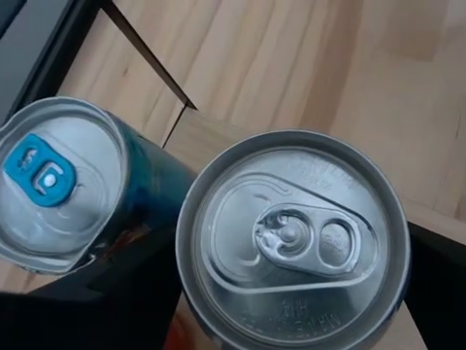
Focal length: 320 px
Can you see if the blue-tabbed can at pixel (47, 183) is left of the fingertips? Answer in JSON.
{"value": true}
